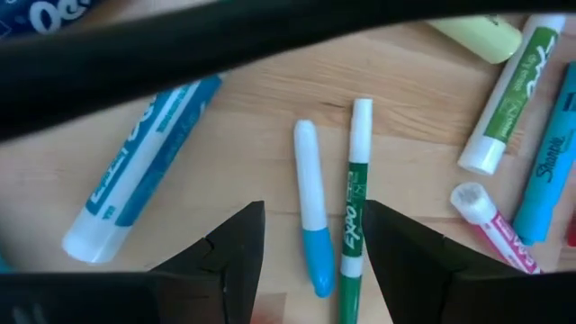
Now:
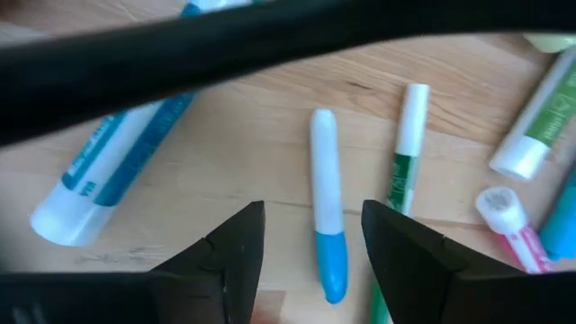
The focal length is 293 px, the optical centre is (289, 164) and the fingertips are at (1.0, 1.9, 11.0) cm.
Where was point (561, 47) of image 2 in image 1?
[504, 58]
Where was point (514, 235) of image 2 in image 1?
[487, 224]
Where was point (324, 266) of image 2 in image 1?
[313, 266]
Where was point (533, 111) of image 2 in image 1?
[489, 114]
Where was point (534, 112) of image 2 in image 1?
[490, 114]
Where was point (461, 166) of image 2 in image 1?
[433, 167]
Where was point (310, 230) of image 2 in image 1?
[298, 235]
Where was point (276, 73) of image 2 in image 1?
[261, 100]
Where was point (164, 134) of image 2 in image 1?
[170, 162]
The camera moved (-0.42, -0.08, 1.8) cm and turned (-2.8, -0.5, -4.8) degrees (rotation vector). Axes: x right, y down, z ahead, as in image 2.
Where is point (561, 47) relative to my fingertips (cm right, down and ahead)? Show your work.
Match in image 1: (504, 58)
Lens distortion: small
With the camera's turn undone = (504, 58) rotated by (2.8, 0.5, 4.8) degrees = (521, 60)
Shift in x = 521 - 561 = -40 px
Pixels from centre = 521 - 289 = 232 px
Depth = (focal length * move right - pixels from centre * move ahead) / shift = (293 * (-0.42) - 232 * 1.8) / (-40) = (-123.06 - 417.6) / (-40) = -540.66 / (-40) = 13.5 cm
Right of the camera ≈ 12.7 cm
Down from the camera ≈ -5.5 cm
Offset = (right, down, depth) - fingertips = (12.7, -5.5, 13.5) - (1.0, 1.9, 11.0) = (11.7, -7.4, 2.5) cm
Between the fingers? no
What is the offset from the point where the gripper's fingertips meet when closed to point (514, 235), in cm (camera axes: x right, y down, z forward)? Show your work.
Match in image 1: (487, 224)
Lens distortion: small
With the camera's turn undone = (487, 224) rotated by (2.8, 0.5, 4.8) degrees = (484, 226)
Shift in x = 484 - 514 = -30 px
Pixels from centre = 484 - 289 = 195 px
Depth = (focal length * move right - pixels from centre * move ahead) / shift = (293 * (-0.42) - 195 * 1.8) / (-30) = (-123.06 - 351) / (-30) = -474.06 / (-30) = 15.8 cm
Right of the camera ≈ 12.3 cm
Down from the camera ≈ 3.9 cm
Offset = (right, down, depth) - fingertips = (12.3, 3.9, 15.8) - (1.0, 1.9, 11.0) = (11.3, 2.0, 4.8) cm
Between the fingers? no
